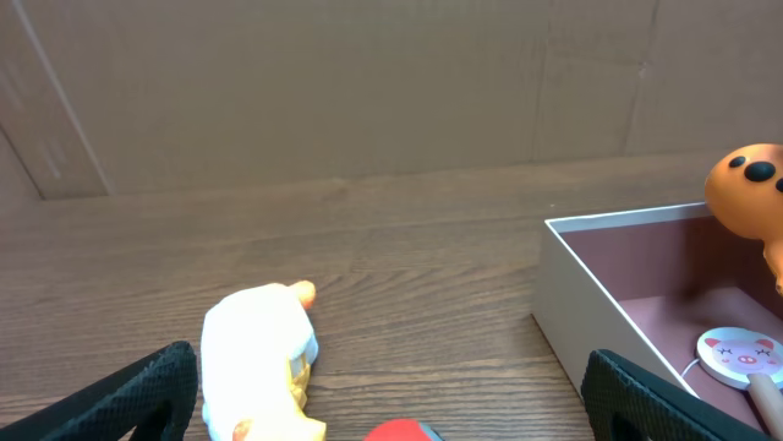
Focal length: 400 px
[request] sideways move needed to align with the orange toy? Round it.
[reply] It comes to 22 cm to the right.
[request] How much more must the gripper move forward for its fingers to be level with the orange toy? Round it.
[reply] 16 cm along the approach axis.
